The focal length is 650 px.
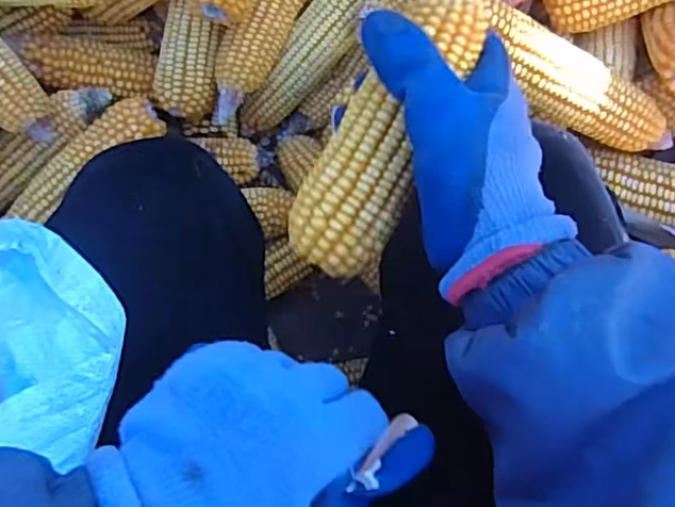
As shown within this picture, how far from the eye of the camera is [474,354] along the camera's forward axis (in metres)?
0.291

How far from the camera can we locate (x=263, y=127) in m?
0.582

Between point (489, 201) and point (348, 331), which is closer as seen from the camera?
point (489, 201)

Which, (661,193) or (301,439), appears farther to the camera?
(661,193)

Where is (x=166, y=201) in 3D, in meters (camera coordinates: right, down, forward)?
(-0.117, -0.038, 0.444)

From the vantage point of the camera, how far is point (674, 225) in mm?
490

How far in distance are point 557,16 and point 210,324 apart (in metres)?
0.353

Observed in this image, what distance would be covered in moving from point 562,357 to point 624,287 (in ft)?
0.127

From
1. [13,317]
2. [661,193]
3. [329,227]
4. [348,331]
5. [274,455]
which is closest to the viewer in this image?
[274,455]

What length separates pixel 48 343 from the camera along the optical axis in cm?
40.4

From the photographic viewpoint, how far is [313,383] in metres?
0.309

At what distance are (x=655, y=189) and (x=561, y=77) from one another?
119 millimetres

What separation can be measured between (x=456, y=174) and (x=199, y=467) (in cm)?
16.3

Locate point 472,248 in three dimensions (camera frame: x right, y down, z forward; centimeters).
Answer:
(6.1, -0.4, 29.8)

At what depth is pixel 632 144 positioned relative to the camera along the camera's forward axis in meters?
0.484

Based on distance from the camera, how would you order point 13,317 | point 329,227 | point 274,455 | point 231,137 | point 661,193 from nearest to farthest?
1. point 274,455
2. point 329,227
3. point 13,317
4. point 661,193
5. point 231,137

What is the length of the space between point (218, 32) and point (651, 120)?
1.146ft

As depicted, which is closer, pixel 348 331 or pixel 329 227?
pixel 329 227

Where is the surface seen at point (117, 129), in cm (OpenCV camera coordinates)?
(-18.0, -10.4, 52.1)

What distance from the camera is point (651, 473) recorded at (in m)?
0.255

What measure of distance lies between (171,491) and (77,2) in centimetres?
36.0

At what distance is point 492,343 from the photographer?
0.279 metres

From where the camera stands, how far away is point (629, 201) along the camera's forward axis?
0.499 m
